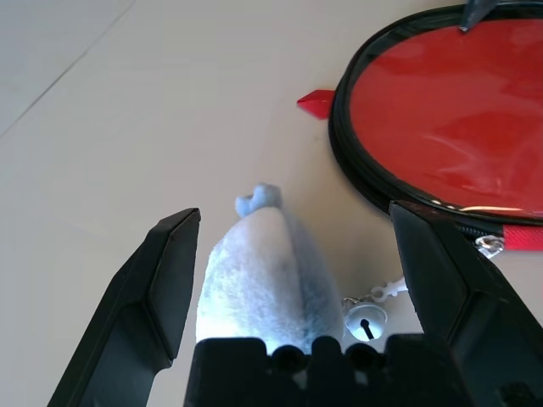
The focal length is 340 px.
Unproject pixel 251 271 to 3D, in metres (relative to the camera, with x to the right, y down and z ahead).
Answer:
(-0.007, 0.023, 0.115)

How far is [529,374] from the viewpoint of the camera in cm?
6.5

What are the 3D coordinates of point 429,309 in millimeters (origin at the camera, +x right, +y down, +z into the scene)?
(44, 29, 92)

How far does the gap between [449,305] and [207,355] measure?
0.059 metres

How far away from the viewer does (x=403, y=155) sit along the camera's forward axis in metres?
0.194

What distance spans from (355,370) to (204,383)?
1.07 inches

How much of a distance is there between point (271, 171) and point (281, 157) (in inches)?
0.47

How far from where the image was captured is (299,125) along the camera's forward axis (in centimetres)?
23.0

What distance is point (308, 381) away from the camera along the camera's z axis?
0.059 m

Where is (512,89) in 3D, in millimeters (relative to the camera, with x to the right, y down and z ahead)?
(142, -68, 196)

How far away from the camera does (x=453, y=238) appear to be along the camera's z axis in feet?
0.295

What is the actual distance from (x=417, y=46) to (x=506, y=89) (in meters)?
0.064

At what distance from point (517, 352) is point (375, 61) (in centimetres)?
21.1

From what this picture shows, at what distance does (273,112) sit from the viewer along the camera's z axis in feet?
0.787

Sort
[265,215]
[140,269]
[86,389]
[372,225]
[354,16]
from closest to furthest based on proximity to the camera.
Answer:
[86,389]
[140,269]
[265,215]
[372,225]
[354,16]

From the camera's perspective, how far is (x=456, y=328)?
3.13 inches

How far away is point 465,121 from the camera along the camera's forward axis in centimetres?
19.4

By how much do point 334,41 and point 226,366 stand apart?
262mm

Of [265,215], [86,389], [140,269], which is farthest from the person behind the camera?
[265,215]

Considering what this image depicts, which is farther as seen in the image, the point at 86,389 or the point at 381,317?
the point at 381,317

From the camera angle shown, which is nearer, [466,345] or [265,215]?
[466,345]

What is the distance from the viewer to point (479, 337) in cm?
7.7

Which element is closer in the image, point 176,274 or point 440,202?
point 176,274
